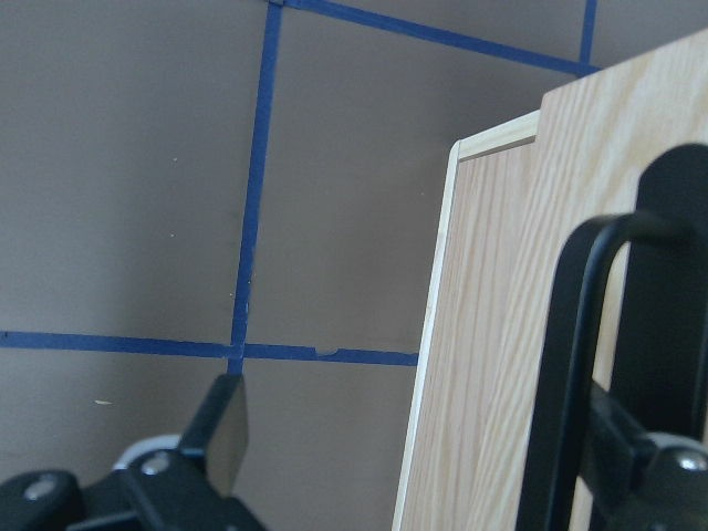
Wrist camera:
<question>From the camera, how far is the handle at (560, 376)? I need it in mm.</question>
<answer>Close to 131 millimetres.</answer>
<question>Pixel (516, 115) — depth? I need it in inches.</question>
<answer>I'd estimate 15.2 inches.</answer>
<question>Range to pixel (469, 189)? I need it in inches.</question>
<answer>Somewhere near 13.3 inches.</answer>
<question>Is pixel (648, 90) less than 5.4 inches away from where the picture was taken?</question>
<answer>no</answer>
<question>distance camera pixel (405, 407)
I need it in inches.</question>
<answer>Maybe 15.0 inches.</answer>
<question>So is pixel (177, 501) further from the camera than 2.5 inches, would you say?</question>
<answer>yes</answer>
